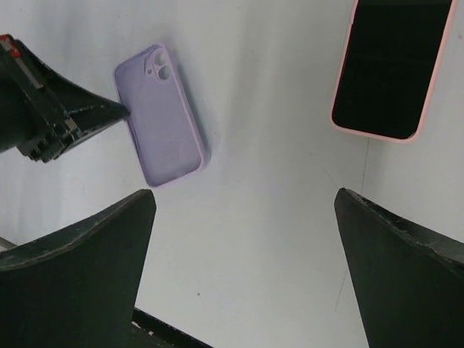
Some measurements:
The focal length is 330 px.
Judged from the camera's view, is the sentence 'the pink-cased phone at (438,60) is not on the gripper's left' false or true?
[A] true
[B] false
[A] true

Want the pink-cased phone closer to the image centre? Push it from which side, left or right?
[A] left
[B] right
[B] right

